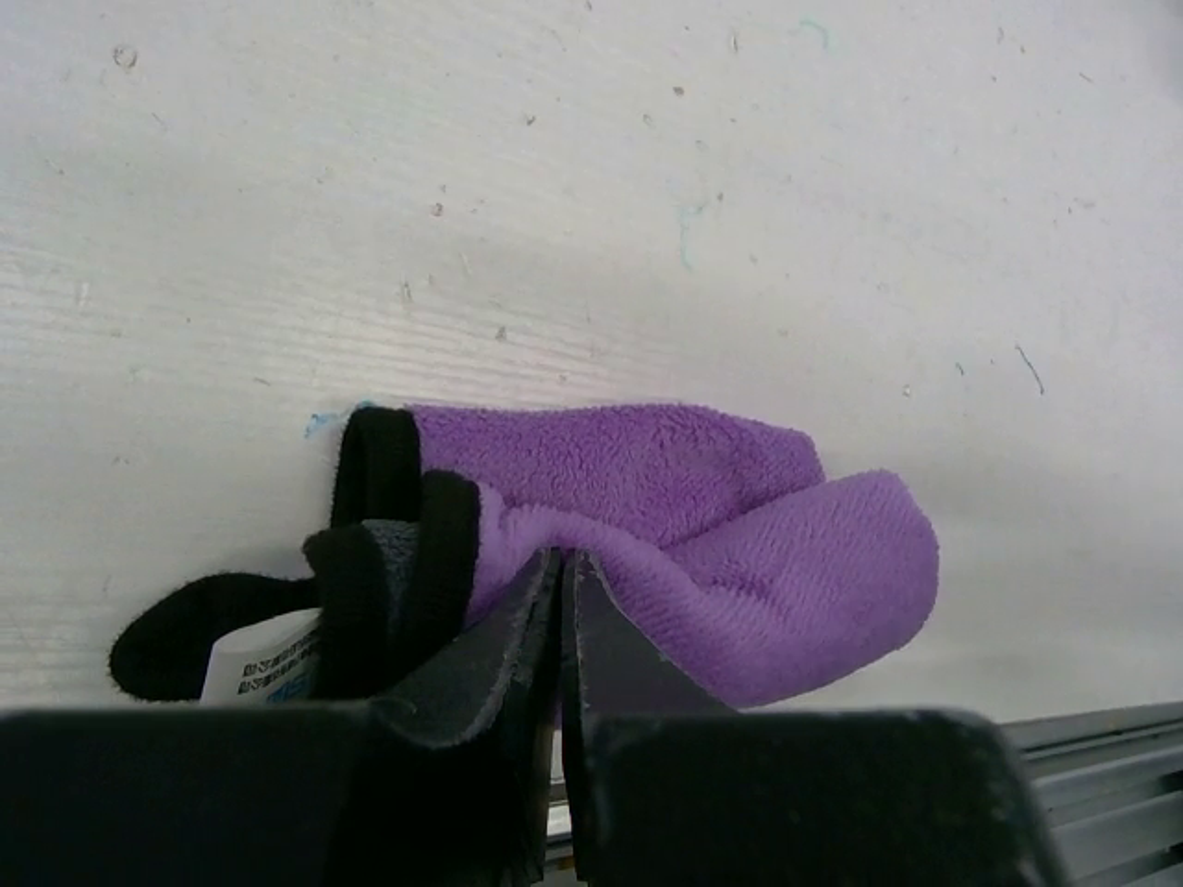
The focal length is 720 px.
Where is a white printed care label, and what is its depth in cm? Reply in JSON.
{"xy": [261, 664], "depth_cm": 10.9}
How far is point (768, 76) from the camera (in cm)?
22.1
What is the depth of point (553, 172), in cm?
18.3
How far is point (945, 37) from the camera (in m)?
0.27
